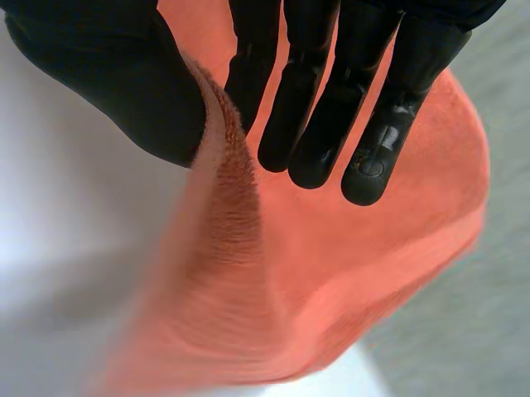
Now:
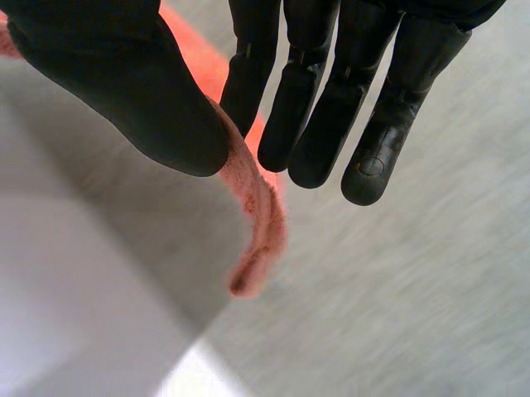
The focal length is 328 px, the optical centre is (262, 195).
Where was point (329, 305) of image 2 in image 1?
[490, 302]
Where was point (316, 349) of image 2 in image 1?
[463, 344]
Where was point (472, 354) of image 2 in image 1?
out of view
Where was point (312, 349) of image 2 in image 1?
[458, 343]
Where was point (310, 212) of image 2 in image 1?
[489, 195]
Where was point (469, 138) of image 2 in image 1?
out of view
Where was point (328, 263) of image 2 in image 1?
[500, 256]
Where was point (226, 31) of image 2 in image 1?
out of view
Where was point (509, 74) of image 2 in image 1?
out of view
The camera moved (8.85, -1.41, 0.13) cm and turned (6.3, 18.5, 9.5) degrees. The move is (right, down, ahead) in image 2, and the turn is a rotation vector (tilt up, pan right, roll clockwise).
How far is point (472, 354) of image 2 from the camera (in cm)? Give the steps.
Same point in image 1: out of view, so can't triangulate
Depth by eye ≈ 53.0 cm
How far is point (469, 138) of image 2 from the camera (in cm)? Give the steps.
Same point in image 1: out of view, so can't triangulate
Depth by eye ≈ 54.5 cm
